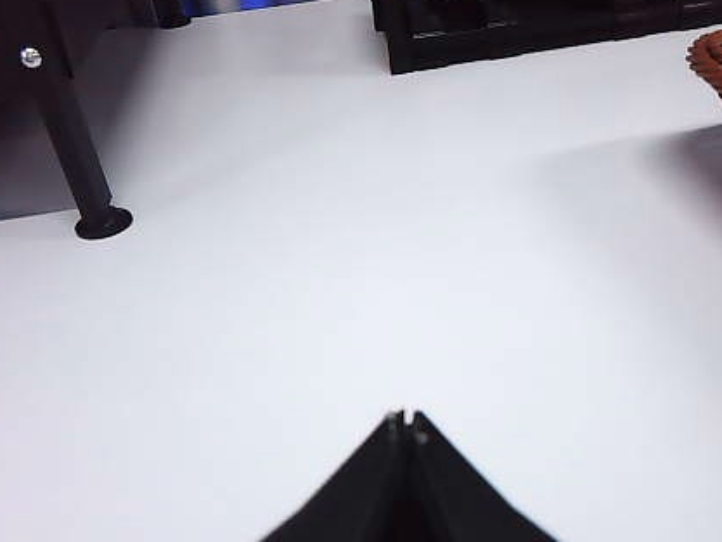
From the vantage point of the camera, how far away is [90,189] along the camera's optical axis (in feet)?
1.344

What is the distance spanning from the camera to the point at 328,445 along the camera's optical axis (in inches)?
10.90

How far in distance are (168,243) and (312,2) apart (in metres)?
0.413

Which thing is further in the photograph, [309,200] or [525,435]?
[309,200]

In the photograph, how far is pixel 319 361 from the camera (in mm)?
315

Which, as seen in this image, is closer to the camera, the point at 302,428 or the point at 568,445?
the point at 568,445

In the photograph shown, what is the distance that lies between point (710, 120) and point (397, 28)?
22.2 centimetres

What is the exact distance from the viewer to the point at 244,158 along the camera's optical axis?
0.481 meters

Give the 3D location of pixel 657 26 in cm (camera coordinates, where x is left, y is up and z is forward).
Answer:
(-21.6, 17.8, 56.7)

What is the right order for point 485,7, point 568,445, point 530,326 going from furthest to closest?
point 485,7
point 530,326
point 568,445

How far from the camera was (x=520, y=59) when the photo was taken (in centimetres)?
56.1

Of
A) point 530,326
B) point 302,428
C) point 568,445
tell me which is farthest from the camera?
point 530,326

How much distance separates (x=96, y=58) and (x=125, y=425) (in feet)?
1.514

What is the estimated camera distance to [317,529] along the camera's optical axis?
3.54 inches

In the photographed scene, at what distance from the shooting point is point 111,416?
30.5 centimetres

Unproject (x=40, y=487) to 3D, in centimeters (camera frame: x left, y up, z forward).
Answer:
(11.1, -7.5, 28.0)

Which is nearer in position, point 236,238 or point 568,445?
point 568,445

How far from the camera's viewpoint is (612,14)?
56.2 centimetres

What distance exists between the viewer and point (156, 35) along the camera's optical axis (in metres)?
0.708

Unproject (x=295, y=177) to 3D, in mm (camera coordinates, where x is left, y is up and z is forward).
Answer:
(37, 53, 450)

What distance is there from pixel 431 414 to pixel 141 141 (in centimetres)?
32.1

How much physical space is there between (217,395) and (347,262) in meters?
0.097

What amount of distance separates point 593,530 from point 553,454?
3.2 cm
